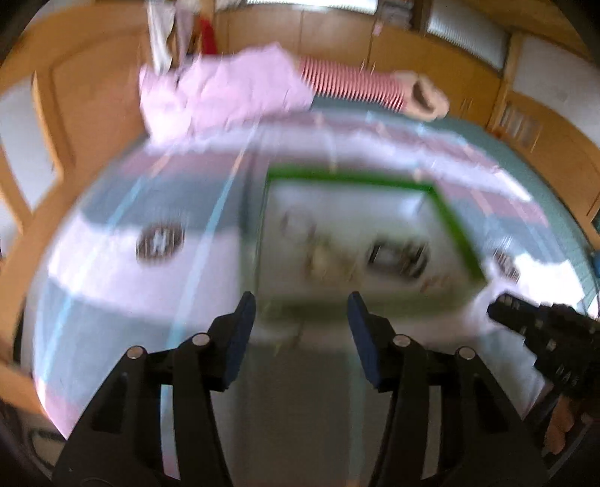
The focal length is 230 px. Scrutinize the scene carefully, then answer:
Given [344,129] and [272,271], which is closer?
[272,271]

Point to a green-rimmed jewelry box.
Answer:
(360, 240)

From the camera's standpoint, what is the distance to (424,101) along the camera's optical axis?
834mm

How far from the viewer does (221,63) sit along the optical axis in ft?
1.744

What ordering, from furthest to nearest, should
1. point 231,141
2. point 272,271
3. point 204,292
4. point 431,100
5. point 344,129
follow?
point 431,100 > point 344,129 > point 231,141 > point 272,271 > point 204,292

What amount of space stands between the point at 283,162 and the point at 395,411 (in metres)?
0.465

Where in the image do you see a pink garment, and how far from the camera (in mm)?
[221, 93], 517 mm

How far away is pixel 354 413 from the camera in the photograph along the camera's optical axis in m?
0.175

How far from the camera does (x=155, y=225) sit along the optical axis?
0.318 meters

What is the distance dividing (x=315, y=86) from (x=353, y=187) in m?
0.803

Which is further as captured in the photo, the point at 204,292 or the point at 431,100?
the point at 431,100

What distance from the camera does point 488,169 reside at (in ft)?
2.009

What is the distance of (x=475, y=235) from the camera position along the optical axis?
361 mm

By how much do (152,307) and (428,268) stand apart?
0.380 metres

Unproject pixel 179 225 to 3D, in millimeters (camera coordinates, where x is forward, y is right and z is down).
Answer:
(322, -187, -20)

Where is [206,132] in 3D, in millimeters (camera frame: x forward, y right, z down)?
(522, -243, -276)

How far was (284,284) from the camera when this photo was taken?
272mm

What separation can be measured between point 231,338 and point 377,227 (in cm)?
31.4

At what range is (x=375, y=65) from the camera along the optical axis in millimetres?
968
